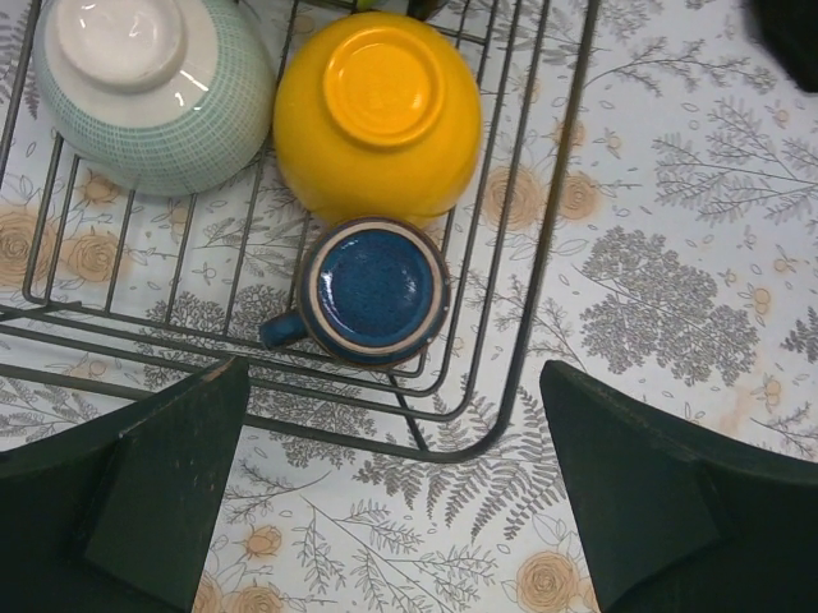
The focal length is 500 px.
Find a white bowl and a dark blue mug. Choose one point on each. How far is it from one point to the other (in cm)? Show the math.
White bowl: pixel (155, 86), depth ≈ 20.7 cm
Dark blue mug: pixel (373, 294), depth ≈ 19.0 cm
Gap in the image plane ≈ 12.7 cm
Depth gap = 20.7 − 19.0 = 1.7 cm
Straight-line distance = √(gap in the image plane² + depth gap²) = √(12.7² + 1.7²) = 12.8 cm
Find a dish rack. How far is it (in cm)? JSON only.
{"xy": [95, 328], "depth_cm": 27.7}
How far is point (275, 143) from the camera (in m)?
0.248
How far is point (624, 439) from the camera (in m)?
0.097
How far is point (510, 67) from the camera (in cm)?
30.1
